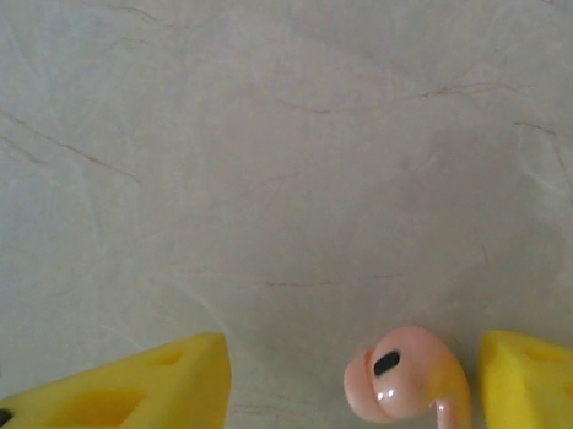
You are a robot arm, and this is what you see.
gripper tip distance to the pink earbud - 1.0 centimetres
